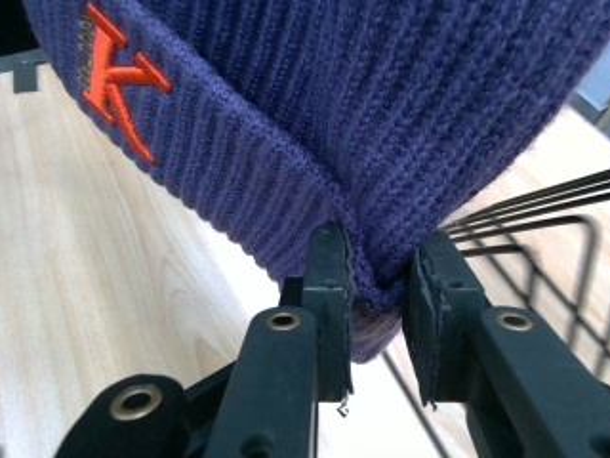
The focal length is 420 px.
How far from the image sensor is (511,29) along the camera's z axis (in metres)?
0.061

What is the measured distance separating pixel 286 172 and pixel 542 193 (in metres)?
0.366

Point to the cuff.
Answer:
[252,170]

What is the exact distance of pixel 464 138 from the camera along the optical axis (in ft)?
0.234

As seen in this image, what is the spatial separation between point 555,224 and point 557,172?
0.068 meters

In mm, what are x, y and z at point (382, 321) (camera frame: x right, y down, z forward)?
(18, 21, 94)

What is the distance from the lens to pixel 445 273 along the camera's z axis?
0.075m

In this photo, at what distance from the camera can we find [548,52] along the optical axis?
6.0 cm

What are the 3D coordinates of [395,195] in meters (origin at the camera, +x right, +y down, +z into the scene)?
(0.019, -0.007, 0.084)

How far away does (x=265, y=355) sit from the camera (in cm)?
6.1

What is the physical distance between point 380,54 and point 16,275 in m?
0.344

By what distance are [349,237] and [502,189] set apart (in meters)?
0.342

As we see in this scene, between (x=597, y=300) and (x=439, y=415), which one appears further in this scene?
(x=597, y=300)

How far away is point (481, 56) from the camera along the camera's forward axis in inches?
2.53

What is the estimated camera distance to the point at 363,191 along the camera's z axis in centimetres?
9.0

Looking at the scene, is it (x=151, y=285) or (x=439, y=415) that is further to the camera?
(x=151, y=285)

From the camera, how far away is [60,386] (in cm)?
28.1
